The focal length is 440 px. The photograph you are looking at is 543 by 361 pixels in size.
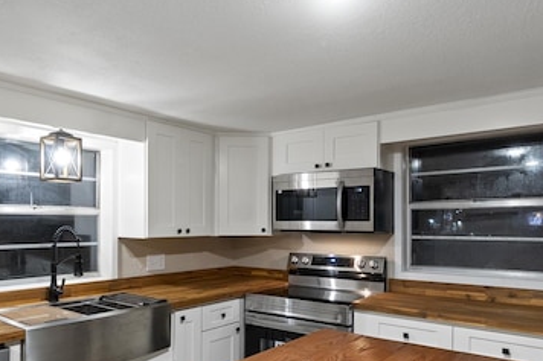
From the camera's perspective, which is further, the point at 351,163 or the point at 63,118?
the point at 351,163

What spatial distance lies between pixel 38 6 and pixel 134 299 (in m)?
1.84

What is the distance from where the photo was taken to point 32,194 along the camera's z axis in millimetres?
2795

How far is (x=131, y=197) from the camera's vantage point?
318cm

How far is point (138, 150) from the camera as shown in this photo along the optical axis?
10.4 ft

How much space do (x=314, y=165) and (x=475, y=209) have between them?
3.85ft

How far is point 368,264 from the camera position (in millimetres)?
3447

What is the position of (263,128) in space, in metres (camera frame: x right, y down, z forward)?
(-0.08, -0.42, 3.65)

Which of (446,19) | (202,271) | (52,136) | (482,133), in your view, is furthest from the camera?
(202,271)

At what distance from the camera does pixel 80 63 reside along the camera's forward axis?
2.12m

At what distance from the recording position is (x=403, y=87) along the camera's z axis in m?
2.69

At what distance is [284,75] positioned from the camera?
2.40 m

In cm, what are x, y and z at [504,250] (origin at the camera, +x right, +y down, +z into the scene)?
(156, 49, 310)

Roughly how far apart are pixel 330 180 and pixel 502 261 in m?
1.28

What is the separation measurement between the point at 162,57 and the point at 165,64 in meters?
0.10

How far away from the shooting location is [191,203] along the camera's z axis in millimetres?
3451

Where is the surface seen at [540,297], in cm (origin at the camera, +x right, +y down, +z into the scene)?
(166, 74, 284)

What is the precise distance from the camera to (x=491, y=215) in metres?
3.15

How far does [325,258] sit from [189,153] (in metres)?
1.42

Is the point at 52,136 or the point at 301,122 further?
the point at 301,122

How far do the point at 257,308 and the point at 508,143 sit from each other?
207cm

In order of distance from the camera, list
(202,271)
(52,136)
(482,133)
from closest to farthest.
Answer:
(52,136) < (482,133) < (202,271)

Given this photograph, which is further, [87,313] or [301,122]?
[301,122]
